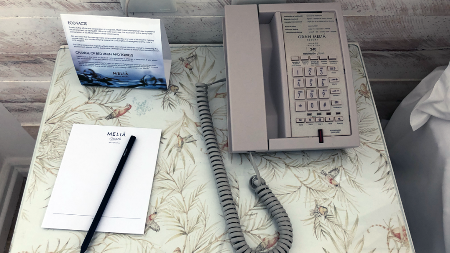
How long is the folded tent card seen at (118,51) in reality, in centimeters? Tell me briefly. Probably 14.0 cm.
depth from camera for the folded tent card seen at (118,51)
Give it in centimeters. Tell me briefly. Roughly 44.8 cm.
